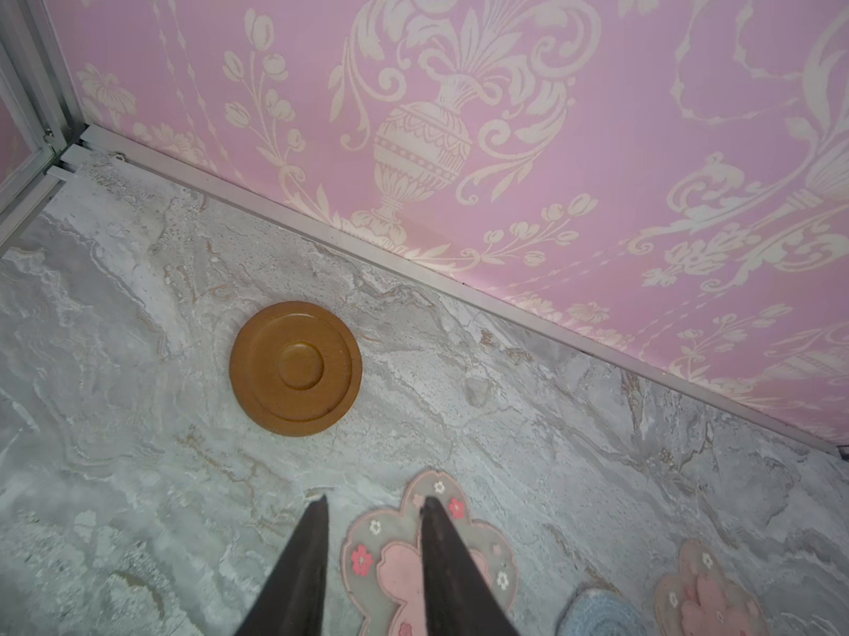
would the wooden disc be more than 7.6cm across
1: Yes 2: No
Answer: 1
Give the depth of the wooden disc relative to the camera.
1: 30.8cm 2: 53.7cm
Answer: 1
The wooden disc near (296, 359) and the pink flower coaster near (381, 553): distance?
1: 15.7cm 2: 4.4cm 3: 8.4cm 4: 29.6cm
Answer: 1
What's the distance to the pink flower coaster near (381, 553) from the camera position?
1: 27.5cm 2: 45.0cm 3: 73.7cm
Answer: 1
